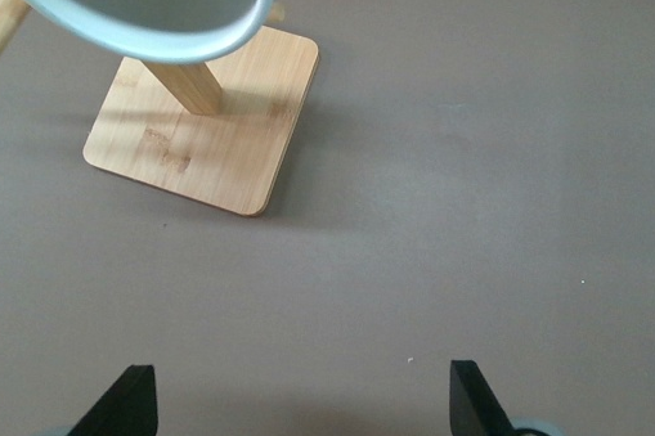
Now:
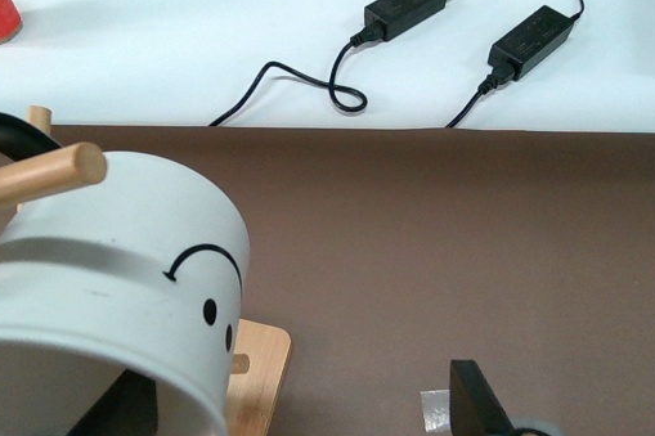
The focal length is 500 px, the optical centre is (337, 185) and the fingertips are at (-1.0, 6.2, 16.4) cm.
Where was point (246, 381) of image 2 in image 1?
[275, 81]
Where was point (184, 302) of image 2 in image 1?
out of view
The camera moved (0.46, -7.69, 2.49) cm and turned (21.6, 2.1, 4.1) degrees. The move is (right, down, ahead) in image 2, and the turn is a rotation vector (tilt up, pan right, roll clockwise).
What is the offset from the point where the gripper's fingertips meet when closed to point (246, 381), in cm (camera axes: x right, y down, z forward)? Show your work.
Same point in image 1: (275, 81)
Lens distortion: small
Corrected for the turn = (275, 81) rotated by (-21.6, -2.1, -4.1) degrees = (256, 277)
Disparity in y = 277 - 381 = -104 px
Pixels from centre = 277 - 185 = 92 px
Depth = (focal length * move down - pixels from centre * move ahead) / disparity = (500 * (-7.69) - 92 * 2.49) / (-104) = (-3845 - 229.08) / (-104) = -4074.08 / (-104) = 39.2 cm
Right of the camera = (x - centre x) * depth / focal length = (246 - 337) * 39.2 / 500 = -7.1 cm
Down from the camera = (y - centre y) * depth / focal length = (381 - 185) * 39.2 / 500 = 15.4 cm
Offset = (right, down, depth) - fingertips = (-7.1, 15.4, 39.2) - (-1.0, 6.2, 16.4) = (-6.1, 9.2, 22.8) cm
Is that point where the fingertips would close? no
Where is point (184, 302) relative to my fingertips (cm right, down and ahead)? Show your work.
Same point in image 1: out of view, so can't triangulate
Depth by eye: about 14.8 cm
Right of the camera = (x - centre x) * depth / focal length = (184 - 337) * 14.8 / 500 = -4.5 cm
Down from the camera = (y - centre y) * depth / focal length = (302 - 185) * 14.8 / 500 = 3.5 cm
Offset = (right, down, depth) - fingertips = (-4.5, 3.5, 14.8) - (-1.0, 6.2, 16.4) = (-3.5, -2.7, -1.6) cm
Is that point where the fingertips would close? no
